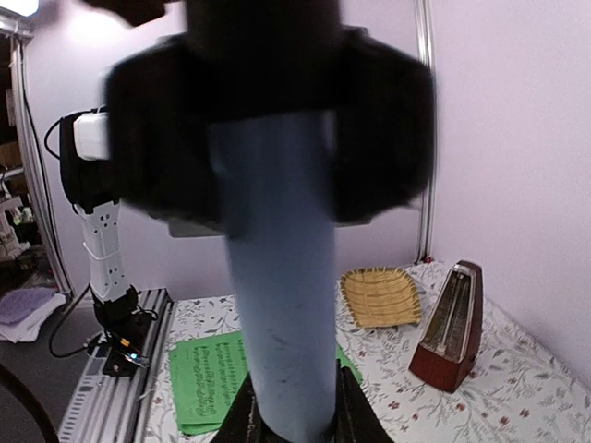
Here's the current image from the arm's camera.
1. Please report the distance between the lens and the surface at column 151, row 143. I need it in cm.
3.0
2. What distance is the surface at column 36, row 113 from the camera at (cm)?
55.8
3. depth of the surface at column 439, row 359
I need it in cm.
41.2
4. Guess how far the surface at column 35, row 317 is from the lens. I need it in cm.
57.7
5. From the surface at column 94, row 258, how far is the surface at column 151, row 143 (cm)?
51.6
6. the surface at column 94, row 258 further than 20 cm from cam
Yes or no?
Yes
